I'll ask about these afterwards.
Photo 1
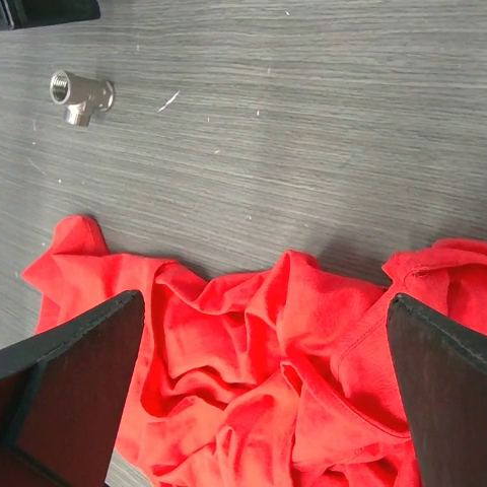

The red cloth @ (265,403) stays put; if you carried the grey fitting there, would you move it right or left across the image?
Right.
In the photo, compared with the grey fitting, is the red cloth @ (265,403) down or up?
Down.
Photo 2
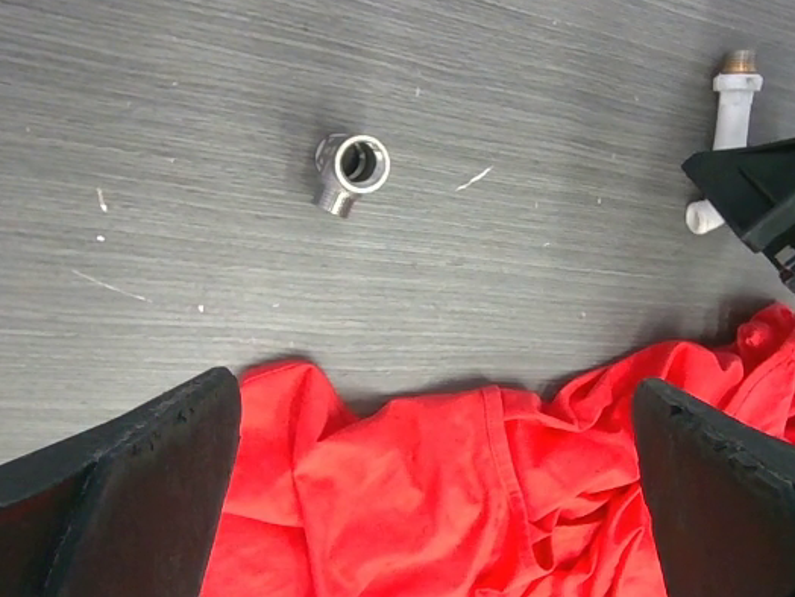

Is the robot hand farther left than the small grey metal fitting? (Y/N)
N.
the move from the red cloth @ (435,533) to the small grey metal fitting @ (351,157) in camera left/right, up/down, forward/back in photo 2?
39 millimetres left, 198 millimetres up and 69 millimetres back.
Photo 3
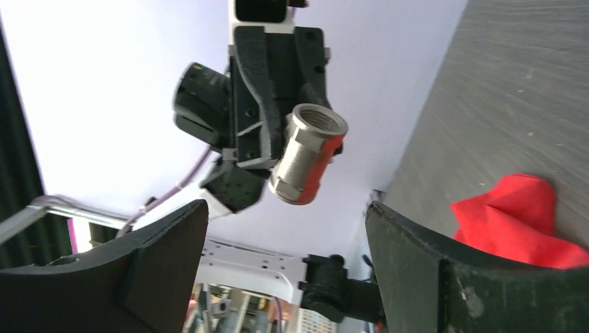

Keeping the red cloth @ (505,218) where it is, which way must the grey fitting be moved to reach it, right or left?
Right.
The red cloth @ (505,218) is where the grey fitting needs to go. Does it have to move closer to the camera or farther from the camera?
Farther.
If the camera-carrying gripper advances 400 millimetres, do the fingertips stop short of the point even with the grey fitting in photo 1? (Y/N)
N.
